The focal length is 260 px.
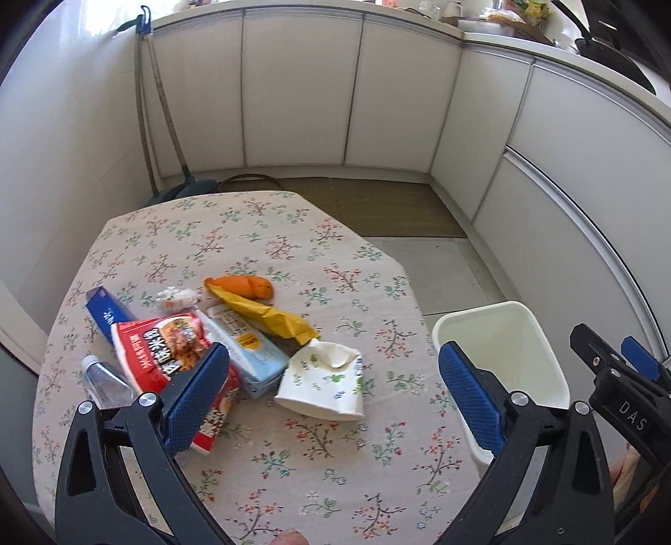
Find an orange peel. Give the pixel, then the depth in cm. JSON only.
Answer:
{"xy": [248, 286], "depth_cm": 31.7}

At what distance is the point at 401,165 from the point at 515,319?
0.865 meters

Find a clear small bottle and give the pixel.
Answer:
[102,379]

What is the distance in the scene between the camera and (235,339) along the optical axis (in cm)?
24.1

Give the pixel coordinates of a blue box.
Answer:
(105, 312)

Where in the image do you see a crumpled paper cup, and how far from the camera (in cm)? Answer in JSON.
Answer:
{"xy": [325, 382], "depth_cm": 23.8}

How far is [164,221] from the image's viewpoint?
1.303 feet

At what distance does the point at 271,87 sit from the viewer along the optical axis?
71.2cm

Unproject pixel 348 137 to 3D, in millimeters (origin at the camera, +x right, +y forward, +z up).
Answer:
(53, 912, 534)

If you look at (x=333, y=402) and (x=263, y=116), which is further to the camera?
(x=263, y=116)

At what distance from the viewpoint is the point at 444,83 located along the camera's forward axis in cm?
74.3

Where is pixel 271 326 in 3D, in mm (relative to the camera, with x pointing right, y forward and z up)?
(-64, 252, -53)

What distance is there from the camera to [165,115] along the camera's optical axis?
54.3 centimetres

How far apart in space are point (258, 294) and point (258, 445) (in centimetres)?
18.1

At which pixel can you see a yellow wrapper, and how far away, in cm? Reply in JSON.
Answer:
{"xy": [268, 315], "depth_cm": 25.0}

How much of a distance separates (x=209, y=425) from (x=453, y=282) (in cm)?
75.3

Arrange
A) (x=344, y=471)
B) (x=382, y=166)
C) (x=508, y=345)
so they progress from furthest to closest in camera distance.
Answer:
1. (x=382, y=166)
2. (x=508, y=345)
3. (x=344, y=471)

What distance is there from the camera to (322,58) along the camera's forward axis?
0.656 metres

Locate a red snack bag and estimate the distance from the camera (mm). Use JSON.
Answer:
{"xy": [167, 348], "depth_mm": 173}

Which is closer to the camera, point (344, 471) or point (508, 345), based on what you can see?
point (344, 471)

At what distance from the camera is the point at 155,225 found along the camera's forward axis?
0.390 metres

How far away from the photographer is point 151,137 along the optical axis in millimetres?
726

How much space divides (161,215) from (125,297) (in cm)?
18.3
